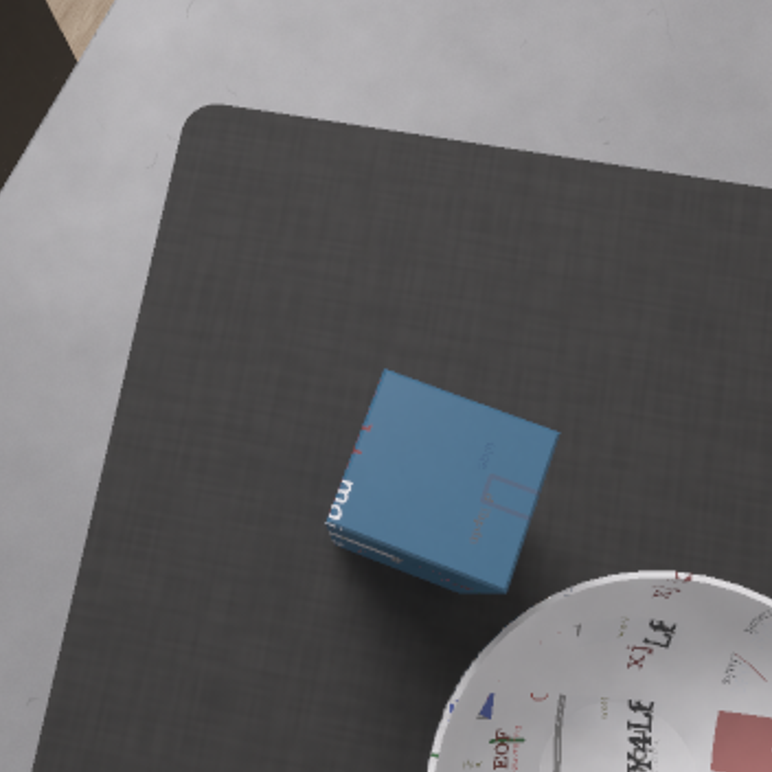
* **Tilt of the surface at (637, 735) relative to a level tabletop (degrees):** 0
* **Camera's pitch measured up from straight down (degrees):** 12
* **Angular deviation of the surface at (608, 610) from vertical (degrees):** 33
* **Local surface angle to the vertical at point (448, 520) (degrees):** 90
